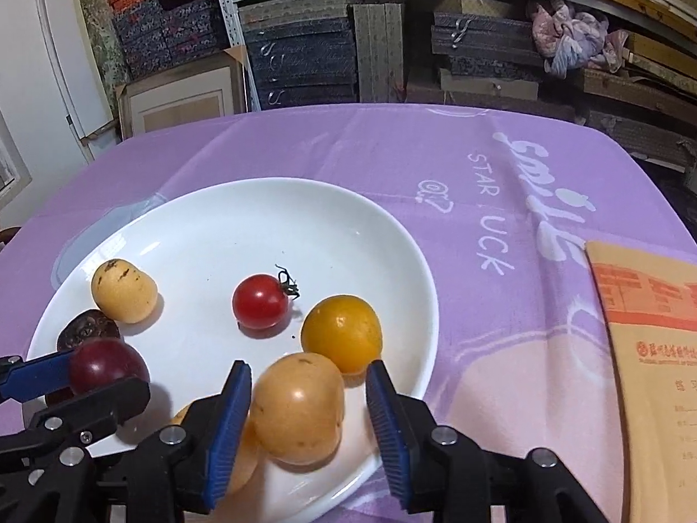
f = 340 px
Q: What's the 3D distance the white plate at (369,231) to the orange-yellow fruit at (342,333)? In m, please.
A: Best guess: 0.087 meters.
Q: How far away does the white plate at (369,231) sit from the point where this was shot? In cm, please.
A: Approximately 21.0 centimeters.
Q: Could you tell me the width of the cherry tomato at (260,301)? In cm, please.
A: Approximately 3.7 centimeters.
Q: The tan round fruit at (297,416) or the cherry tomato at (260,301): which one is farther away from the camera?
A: Probably the cherry tomato.
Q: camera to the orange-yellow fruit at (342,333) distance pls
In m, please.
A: 0.146 meters or so.
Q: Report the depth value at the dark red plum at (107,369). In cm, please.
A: Roughly 13.1 centimeters from the viewpoint.
